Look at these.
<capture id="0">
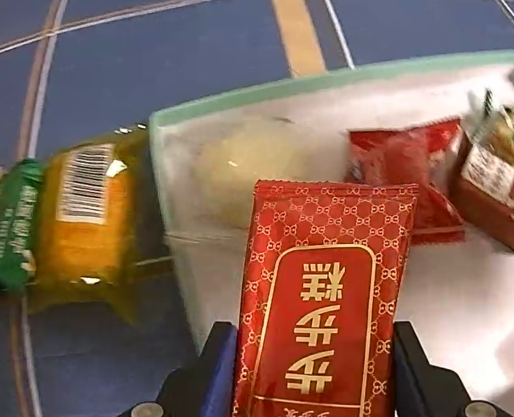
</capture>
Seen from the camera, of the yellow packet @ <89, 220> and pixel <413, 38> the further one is pixel <413, 38>.
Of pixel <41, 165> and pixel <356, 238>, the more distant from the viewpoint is pixel <41, 165>.
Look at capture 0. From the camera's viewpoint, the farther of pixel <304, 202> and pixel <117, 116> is pixel <117, 116>.
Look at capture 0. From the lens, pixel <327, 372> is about 10 cm away.
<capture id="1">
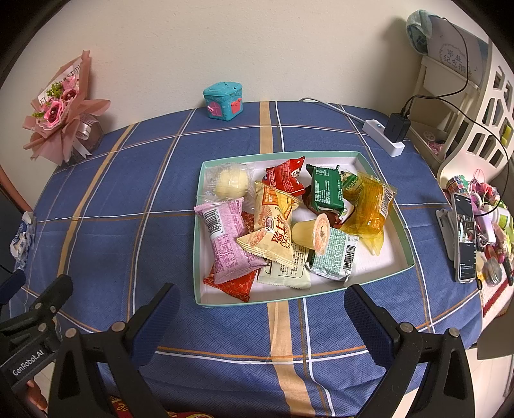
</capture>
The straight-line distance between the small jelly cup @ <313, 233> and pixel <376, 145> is 35 cm.
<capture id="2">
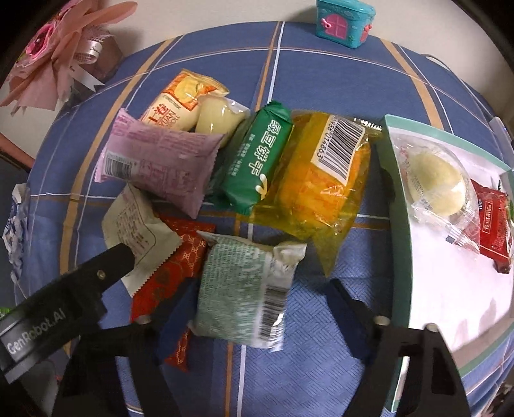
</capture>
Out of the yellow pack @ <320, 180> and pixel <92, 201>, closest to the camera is the yellow pack @ <320, 180>.
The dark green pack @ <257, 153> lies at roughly 11 cm from the camera.
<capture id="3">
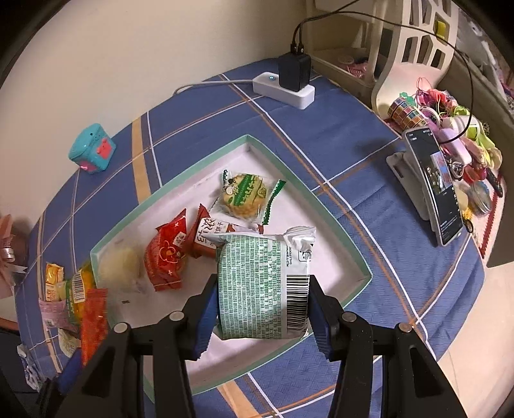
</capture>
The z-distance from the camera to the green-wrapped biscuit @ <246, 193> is 22 cm.
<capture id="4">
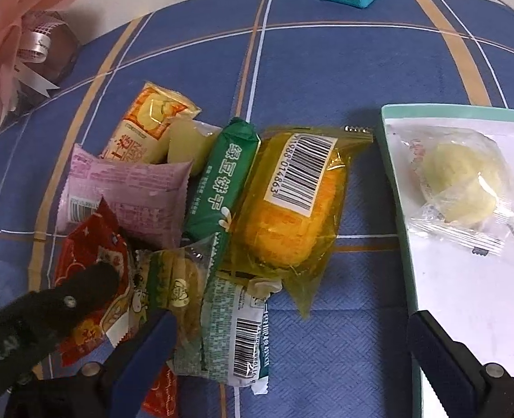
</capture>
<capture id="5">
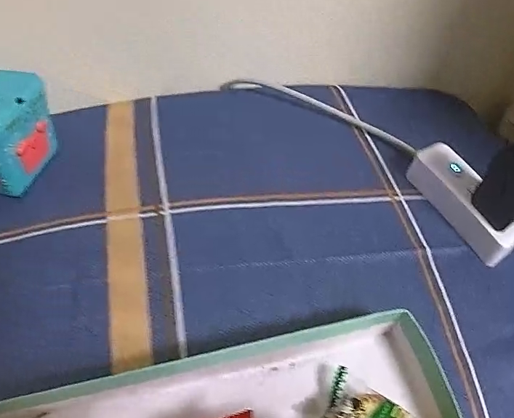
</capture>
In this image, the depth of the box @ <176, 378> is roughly 24 cm.
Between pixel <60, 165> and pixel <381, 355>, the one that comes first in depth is pixel <381, 355>.
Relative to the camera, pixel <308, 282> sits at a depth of 31 cm.
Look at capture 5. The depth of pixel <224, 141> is 40 cm.
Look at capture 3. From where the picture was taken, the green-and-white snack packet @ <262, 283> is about 10 cm away.
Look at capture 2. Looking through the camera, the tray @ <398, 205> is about 11 cm away.
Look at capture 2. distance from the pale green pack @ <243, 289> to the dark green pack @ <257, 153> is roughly 7 cm
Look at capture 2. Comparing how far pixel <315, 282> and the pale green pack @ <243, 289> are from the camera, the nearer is the pale green pack @ <243, 289>.
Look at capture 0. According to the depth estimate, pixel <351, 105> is 28 cm from the camera.
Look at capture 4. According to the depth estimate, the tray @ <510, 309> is 12 cm from the camera.
